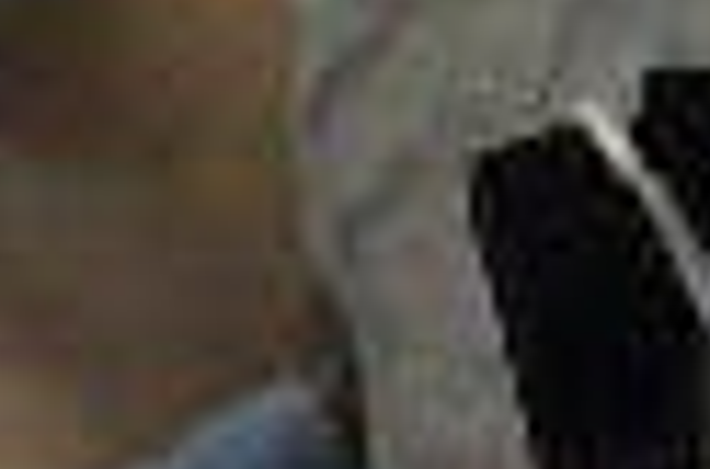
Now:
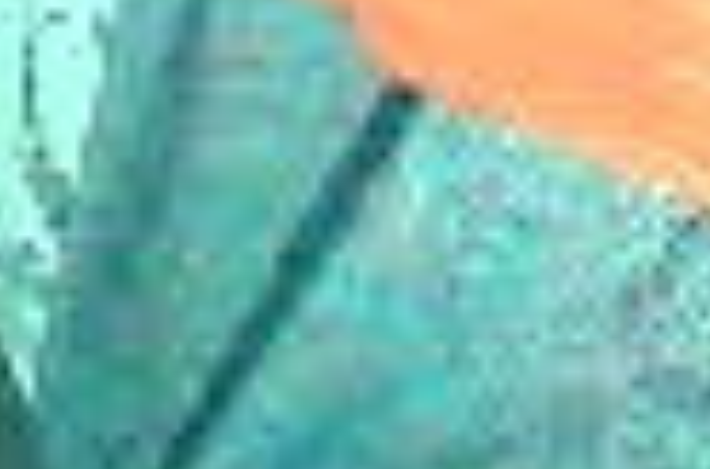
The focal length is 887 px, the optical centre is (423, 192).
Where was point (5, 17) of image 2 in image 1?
out of view
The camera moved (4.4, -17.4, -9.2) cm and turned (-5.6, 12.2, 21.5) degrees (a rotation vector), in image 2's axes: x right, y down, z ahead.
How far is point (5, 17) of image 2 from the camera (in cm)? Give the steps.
Match in image 1: out of view, so can't triangulate
Depth: about 34.4 cm
